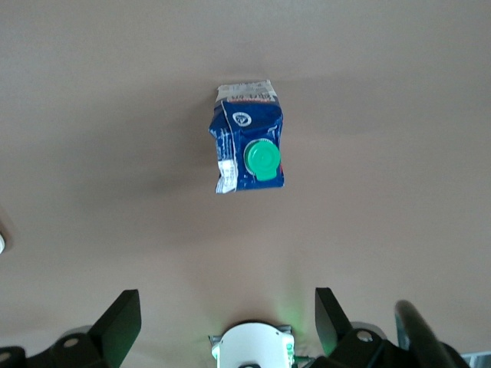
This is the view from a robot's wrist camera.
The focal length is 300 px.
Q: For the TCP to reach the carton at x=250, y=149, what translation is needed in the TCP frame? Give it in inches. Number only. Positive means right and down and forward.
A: (0.6, -3.1, 4.3)
